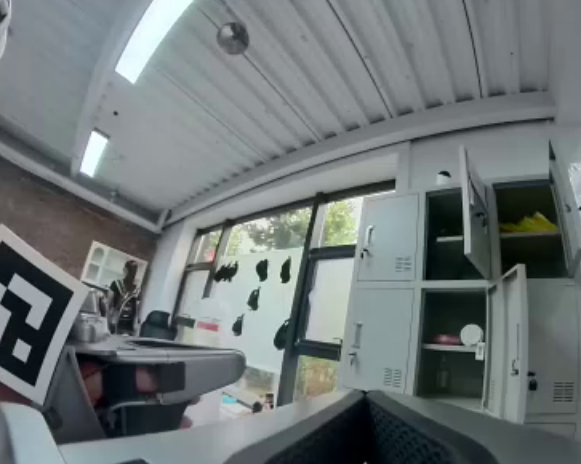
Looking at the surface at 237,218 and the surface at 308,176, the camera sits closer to the surface at 308,176.
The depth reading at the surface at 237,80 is 195 cm.
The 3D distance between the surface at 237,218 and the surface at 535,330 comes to 348 cm.
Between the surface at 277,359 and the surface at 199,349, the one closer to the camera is the surface at 199,349.
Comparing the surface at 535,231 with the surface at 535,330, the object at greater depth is the surface at 535,231.
